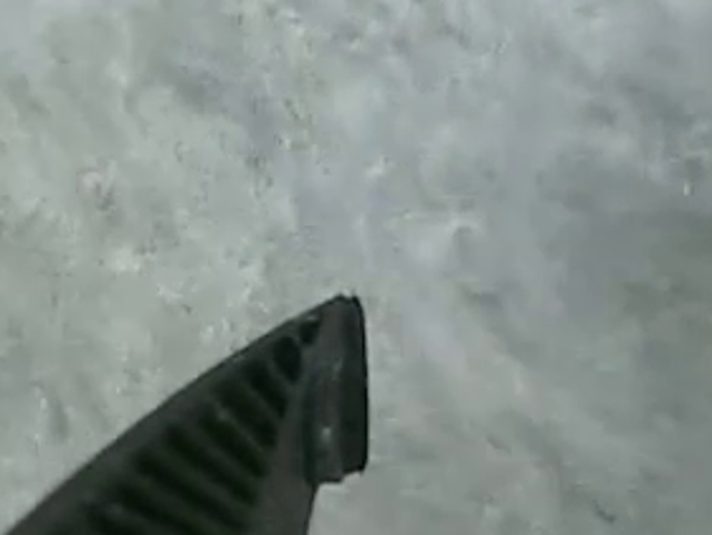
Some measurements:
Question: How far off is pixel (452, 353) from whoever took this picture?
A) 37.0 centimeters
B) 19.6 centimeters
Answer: B

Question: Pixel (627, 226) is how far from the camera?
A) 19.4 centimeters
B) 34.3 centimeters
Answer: A

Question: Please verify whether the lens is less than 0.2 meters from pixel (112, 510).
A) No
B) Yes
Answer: B

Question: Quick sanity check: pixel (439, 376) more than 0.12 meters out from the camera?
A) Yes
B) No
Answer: A

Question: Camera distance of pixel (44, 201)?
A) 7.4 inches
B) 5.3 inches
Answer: A

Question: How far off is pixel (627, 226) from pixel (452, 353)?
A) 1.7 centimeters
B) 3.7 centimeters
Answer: B

